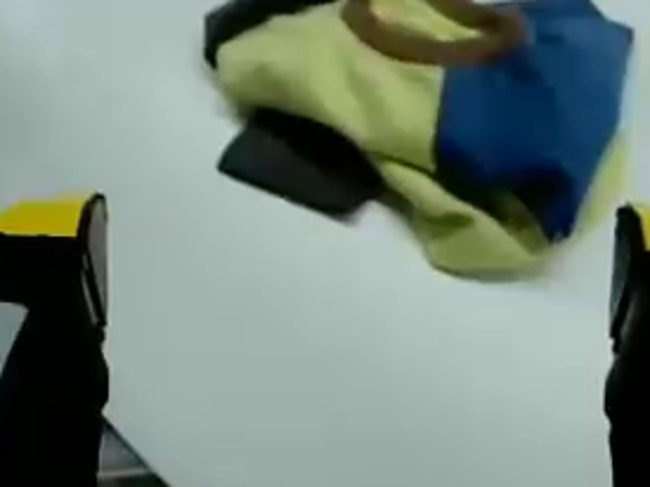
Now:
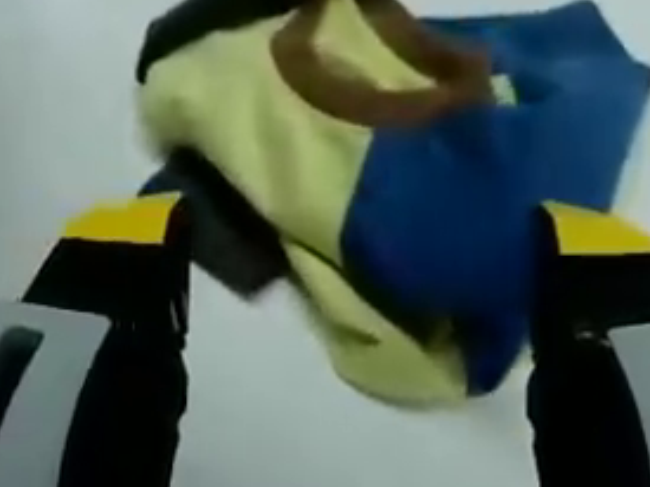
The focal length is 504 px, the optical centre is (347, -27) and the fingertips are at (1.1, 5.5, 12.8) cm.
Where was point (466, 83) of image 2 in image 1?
[505, 30]
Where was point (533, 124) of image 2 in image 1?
[556, 55]
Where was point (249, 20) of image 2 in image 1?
[303, 6]
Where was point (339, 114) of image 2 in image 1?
[413, 60]
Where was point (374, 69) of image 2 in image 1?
[431, 27]
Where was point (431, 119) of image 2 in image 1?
[484, 57]
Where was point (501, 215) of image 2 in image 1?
[551, 117]
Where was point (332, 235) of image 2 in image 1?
[424, 146]
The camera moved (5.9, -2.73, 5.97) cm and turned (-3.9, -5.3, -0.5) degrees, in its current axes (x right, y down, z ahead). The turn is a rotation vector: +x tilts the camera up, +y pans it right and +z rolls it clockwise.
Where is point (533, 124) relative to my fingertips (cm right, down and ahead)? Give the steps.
Same point in image 1: (556, 55)
Lens distortion: significant, but it mostly cancels in the depth
Corrected for the turn = (556, 55) rotated by (3.9, 5.3, 0.5) degrees = (610, 25)
Parallax in y = 25 - 124 = -99 px
Pixels from centre = 25 - (-27) = 52 px
Depth = (focal length * move down - pixels from centre * move ahead) / parallax = (504 * (-2.73) - 52 * 5.97) / (-99) = (-1375.92 - 310.44) / (-99) = -1686.36 / (-99) = 17.0 cm
Right of the camera ≈ 6.8 cm
Down from the camera ≈ 5.5 cm
From the fingertips = (right, down, depth) - fingertips = (6.8, 5.5, 17.0) - (1.1, 5.5, 12.8) = (5.7, 0.0, 4.2) cm
Between the fingers? no
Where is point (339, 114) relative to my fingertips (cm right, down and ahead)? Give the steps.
Same point in image 1: (413, 60)
Lens distortion: small
Corrected for the turn = (413, 60) rotated by (3.9, 5.3, 0.5) degrees = (460, 27)
Parallax in x = 460 - 339 = 121 px
Pixels from centre = 460 - 347 = 113 px
Depth = (focal length * move right - pixels from centre * move ahead) / parallax = (504 * 5.9 - 113 * 5.97) / 121 = (2973.6 - 674.61) / 121 = 2298.99 / 121 = 19.0 cm
Right of the camera ≈ -0.3 cm
Down from the camera ≈ 5.5 cm
From the fingertips = (right, down, depth) - fingertips = (-0.3, 5.5, 19.0) - (1.1, 5.5, 12.8) = (-1.4, 0.0, 6.2) cm
Between the fingers? no
